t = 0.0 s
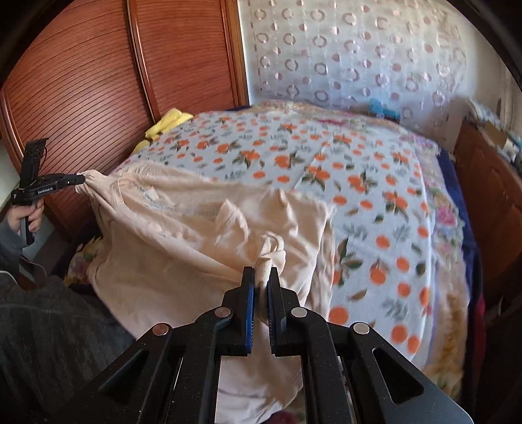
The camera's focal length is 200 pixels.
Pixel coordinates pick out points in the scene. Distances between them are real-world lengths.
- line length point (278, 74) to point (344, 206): 2.26 m
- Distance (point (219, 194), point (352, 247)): 0.18 m
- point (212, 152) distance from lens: 0.38 m
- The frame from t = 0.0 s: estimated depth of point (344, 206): 0.25 m
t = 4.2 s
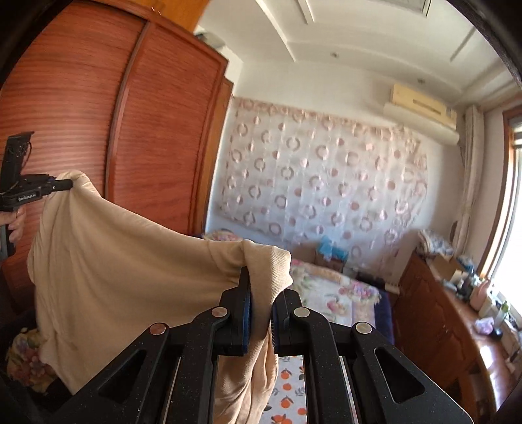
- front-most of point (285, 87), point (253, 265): Point (253, 265)
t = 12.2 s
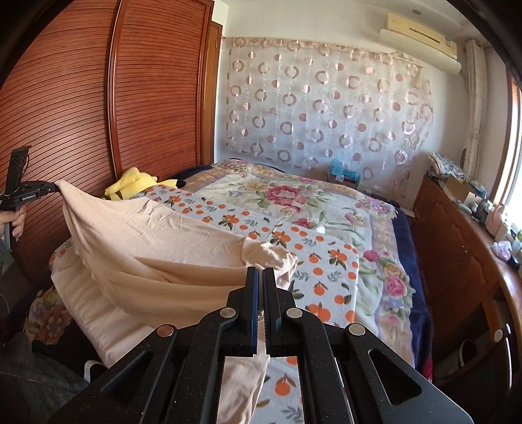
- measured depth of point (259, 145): 2.22 m
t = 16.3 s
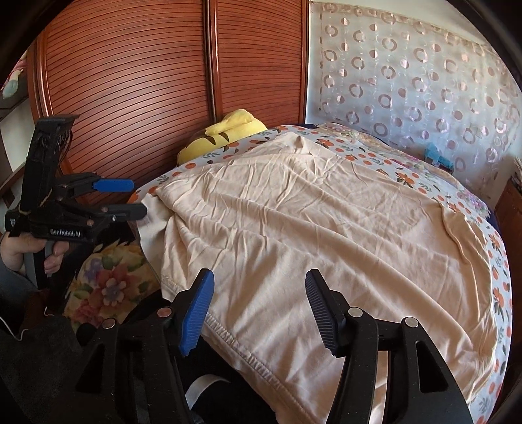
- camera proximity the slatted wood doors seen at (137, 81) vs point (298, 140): Point (298, 140)
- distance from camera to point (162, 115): 0.61 m
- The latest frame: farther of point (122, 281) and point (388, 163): Point (122, 281)
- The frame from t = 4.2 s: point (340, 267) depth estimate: 1.88 m
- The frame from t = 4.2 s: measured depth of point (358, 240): 1.99 m
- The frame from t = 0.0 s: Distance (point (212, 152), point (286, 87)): 2.09 m
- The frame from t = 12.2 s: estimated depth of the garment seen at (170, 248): 0.41 m
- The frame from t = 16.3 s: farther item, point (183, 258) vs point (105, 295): Point (105, 295)
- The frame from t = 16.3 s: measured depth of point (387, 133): 1.61 m
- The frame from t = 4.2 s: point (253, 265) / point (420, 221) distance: 2.34 m
